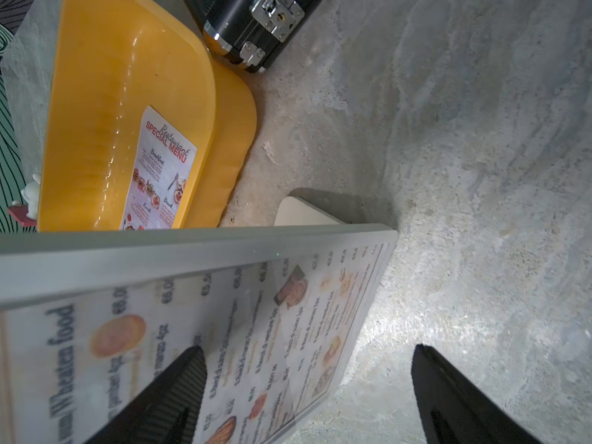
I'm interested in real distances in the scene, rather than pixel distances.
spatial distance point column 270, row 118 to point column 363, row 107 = 8.8 centimeters
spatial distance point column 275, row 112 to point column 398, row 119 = 11.0 centimeters
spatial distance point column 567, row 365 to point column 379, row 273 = 12.1 centimeters
